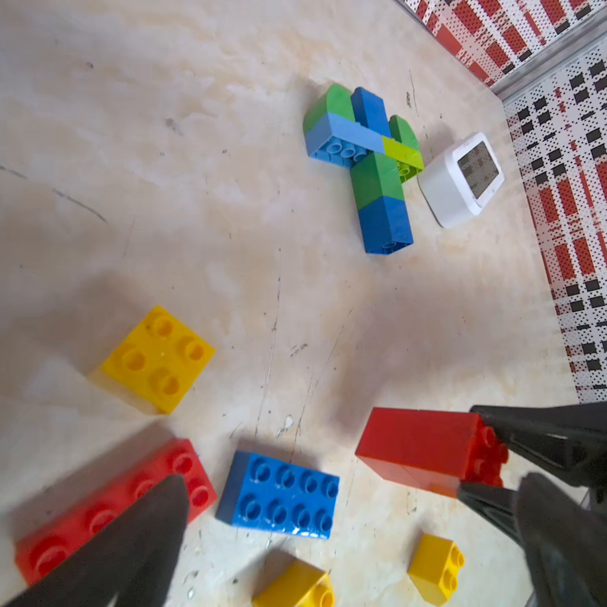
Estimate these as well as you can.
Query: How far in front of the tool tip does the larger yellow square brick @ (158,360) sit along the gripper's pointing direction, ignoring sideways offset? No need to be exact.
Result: Around 5 cm forward.
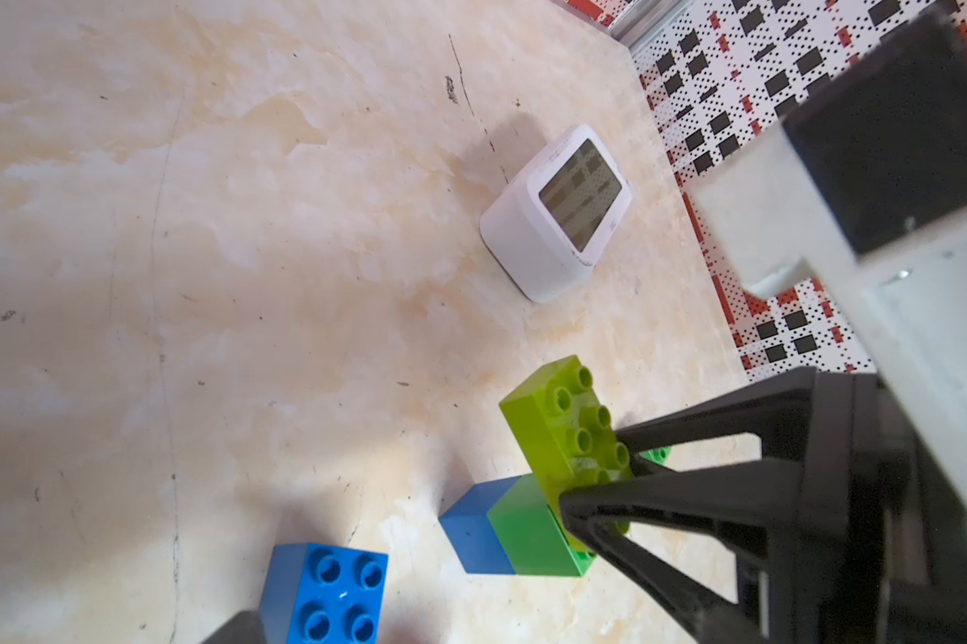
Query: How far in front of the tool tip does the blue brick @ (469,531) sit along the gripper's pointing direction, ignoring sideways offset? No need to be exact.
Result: Around 11 cm forward.
